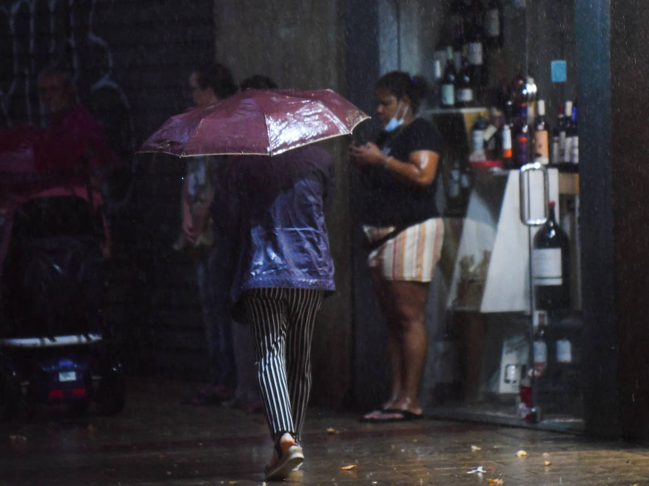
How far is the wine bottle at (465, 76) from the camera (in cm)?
1725.0
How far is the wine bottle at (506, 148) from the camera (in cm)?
1682.8
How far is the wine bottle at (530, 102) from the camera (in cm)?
1662.5
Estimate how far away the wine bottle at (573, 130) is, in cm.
1607.8
